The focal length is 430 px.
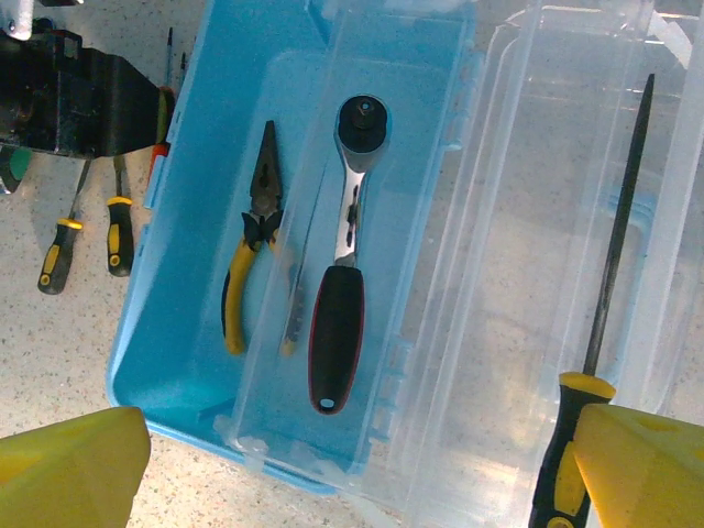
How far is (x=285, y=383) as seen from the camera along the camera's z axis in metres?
0.287

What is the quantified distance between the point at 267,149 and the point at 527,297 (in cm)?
19.7

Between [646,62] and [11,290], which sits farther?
[11,290]

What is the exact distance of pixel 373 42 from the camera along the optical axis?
10.74 inches

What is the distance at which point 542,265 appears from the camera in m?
0.262

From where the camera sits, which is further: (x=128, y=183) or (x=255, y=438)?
(x=128, y=183)

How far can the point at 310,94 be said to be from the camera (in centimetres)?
30.5

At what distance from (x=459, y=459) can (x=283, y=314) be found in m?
0.145

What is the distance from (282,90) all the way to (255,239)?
0.111 metres

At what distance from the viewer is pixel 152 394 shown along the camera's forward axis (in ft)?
0.850

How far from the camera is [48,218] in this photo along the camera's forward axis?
1.158ft

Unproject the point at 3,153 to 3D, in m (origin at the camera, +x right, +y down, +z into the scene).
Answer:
(-0.285, -0.094, 0.347)

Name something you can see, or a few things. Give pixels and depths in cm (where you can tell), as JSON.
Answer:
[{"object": "clear lid", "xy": [517, 275]}, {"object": "ratchet", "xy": [341, 264], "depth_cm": 20.3}, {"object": "pale-blue box", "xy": [182, 330], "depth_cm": 28.5}]

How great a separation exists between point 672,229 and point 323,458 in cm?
16.9

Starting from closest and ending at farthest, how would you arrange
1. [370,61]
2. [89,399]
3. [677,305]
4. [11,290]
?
[677,305] → [370,61] → [89,399] → [11,290]

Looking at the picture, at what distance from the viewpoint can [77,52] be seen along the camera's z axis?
240mm

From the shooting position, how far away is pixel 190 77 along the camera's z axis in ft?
0.814

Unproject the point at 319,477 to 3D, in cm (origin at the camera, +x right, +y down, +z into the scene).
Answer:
(-1.5, 9.2, 18.8)
